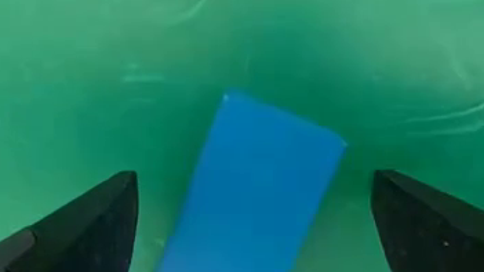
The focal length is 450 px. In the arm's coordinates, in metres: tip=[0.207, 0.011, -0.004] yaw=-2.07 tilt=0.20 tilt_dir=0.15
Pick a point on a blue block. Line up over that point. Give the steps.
Blue block: at (243, 222)
Going straight down, the gripper lands at: (251, 187)
Gap right in the picture ≈ -0.002 m
Gap up in the picture ≈ -0.008 m
Picture right, in the arm's axes = (cos(yaw), sin(yaw)) = (cos(-2.07), sin(-2.07)) = (-0.479, -0.878)
Picture up, in the arm's axes = (-sin(yaw), cos(yaw)) = (0.878, -0.479)
Move = gap right · picture right + gap up · picture up = -0.002 · (-0.479, -0.878) + (-0.008) · (0.878, -0.479) = (-0.006, 0.006) m
Target = tip + move = (0.207, 0.011) + (-0.006, 0.006) = (0.201, 0.017) m
Distance to move = √((-0.006)² + 0.006²) = 0.008 m
Lined up already (within 0.02 m)? 0.008 < 0.02, so yes
